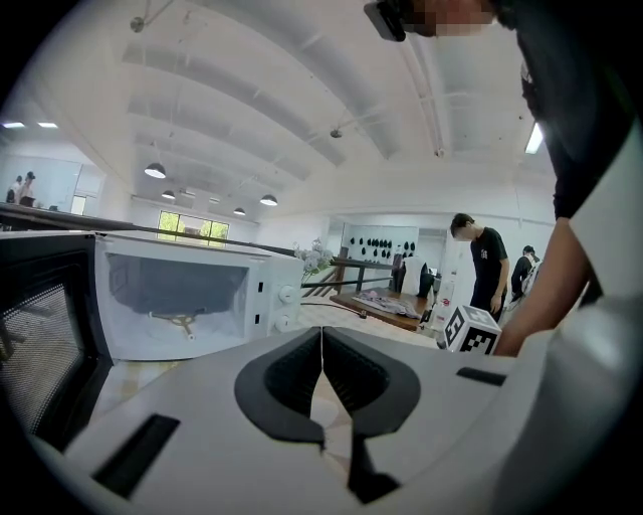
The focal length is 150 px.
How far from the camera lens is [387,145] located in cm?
261.8

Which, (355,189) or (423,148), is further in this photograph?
(355,189)

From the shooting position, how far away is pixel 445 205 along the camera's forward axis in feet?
7.73

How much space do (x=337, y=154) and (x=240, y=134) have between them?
7.672ft

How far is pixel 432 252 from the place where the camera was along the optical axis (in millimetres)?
3664

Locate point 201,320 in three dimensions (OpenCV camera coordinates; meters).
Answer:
(-0.337, 0.185, 0.349)

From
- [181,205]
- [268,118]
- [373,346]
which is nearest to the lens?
[373,346]

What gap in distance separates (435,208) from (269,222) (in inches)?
201.69

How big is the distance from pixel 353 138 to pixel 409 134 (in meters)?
1.13

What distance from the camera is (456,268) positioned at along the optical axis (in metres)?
2.68

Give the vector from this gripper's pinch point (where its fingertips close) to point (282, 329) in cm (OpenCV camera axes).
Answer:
(-9.4, 11.8, 21.7)

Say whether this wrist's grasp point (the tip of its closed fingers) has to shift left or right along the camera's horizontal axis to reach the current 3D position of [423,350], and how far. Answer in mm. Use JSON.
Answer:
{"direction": "right", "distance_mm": 47}

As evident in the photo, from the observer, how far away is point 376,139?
98.00 inches

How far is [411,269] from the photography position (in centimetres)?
167.6

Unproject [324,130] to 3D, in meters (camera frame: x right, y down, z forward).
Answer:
(0.084, -2.611, 2.639)

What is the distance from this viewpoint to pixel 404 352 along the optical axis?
0.215 ft

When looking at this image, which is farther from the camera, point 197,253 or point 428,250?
point 428,250

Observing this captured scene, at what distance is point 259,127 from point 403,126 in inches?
112.41

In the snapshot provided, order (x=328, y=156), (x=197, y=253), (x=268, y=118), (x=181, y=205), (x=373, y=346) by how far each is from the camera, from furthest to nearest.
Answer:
(x=181, y=205), (x=328, y=156), (x=268, y=118), (x=197, y=253), (x=373, y=346)

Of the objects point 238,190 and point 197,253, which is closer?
point 197,253

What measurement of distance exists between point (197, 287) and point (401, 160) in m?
4.03

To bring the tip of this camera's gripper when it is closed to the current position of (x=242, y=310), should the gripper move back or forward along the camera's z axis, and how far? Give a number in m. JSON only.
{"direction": "forward", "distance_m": 0.212}

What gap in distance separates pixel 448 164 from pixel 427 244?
2.20 meters

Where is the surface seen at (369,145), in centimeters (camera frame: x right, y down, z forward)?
(106.3, -238.1, 277.8)

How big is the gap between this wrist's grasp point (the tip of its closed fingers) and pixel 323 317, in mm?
579

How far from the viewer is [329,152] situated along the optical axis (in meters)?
3.26

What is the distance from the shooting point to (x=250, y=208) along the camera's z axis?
5.50 m
